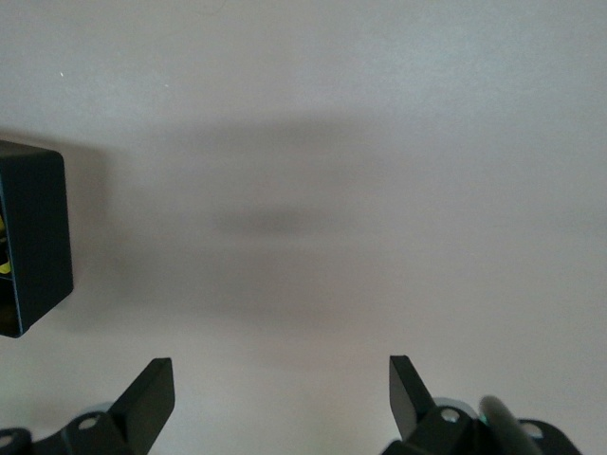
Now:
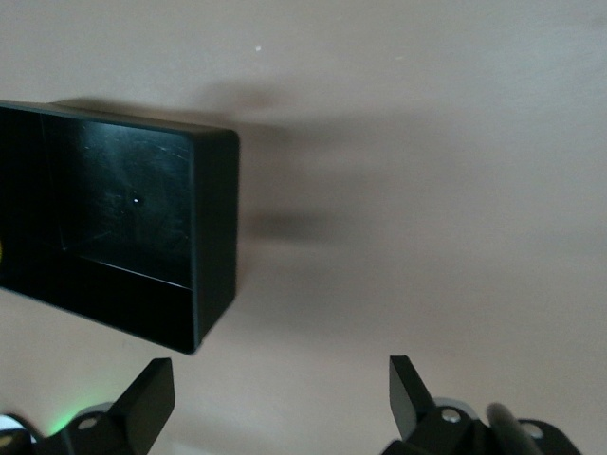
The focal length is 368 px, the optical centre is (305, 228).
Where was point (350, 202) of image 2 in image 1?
[154, 206]
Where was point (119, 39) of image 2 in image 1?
out of view
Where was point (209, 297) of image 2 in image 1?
[33, 288]
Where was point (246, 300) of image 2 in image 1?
[86, 294]
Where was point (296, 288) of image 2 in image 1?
[125, 279]
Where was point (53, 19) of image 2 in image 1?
out of view
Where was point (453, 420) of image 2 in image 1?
on the gripper
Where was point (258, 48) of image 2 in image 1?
[68, 86]
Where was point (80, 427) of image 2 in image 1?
on the gripper
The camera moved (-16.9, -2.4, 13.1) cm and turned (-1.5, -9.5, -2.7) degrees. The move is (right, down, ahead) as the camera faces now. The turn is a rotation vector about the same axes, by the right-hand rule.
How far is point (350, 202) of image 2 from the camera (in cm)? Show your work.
In image 1: (154, 206)
Lens distortion: small
Corrected for the turn = (154, 206) rotated by (1.5, 9.5, 2.7) degrees = (222, 192)
Disparity in x = 222 − 350 = -128 px
Pixels from centre = 222 − 305 = -83 px
Depth = (focal length × move right − pixels from centre × move ahead) ÷ disparity = (368 × (-16.9) − (-83) × 13.1) ÷ (-128) = (-6219.2 − (-1087.3)) ÷ (-128) = -5131.9 ÷ (-128) = 40.1 cm
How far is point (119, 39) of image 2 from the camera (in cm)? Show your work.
In image 1: out of view, so can't triangulate
Depth ≈ 42.7 cm
